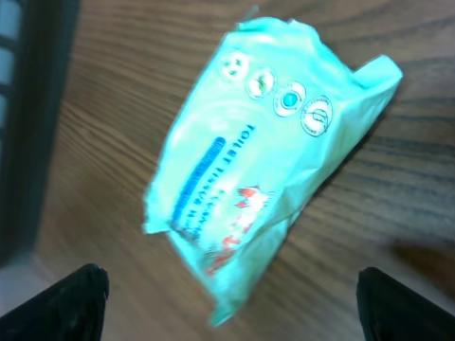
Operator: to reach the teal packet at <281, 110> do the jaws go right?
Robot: Yes
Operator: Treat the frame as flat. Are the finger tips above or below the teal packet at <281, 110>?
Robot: Below
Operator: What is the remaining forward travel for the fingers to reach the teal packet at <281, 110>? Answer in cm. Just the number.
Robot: 4.0
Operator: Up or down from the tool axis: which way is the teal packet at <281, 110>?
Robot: up
